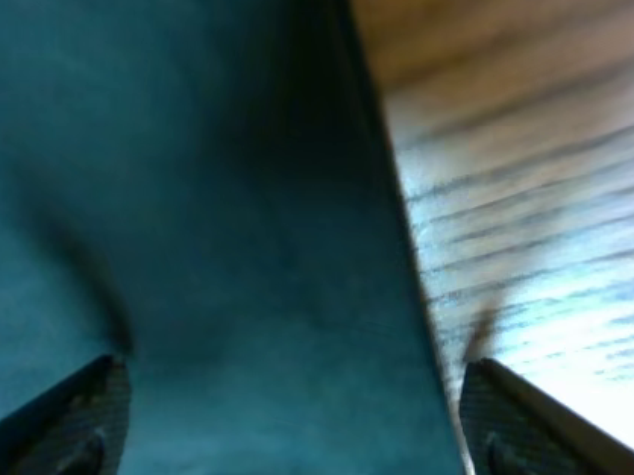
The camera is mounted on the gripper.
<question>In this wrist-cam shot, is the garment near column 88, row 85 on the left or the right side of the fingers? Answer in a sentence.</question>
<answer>In the photo, the garment is found to the left of the gripper.</answer>
